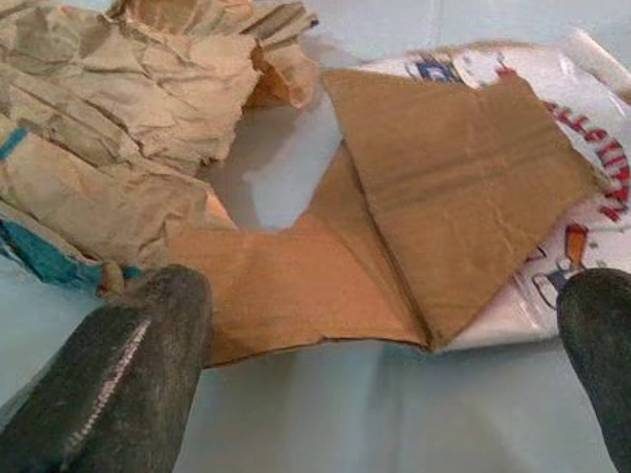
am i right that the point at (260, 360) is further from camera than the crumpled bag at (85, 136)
No.

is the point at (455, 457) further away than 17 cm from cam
No.

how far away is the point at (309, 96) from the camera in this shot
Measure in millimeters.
Around 192 mm.

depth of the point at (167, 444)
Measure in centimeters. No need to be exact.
Around 7 cm.

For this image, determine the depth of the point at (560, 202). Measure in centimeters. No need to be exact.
Around 13 cm.

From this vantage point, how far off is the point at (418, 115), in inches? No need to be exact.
Around 6 in.

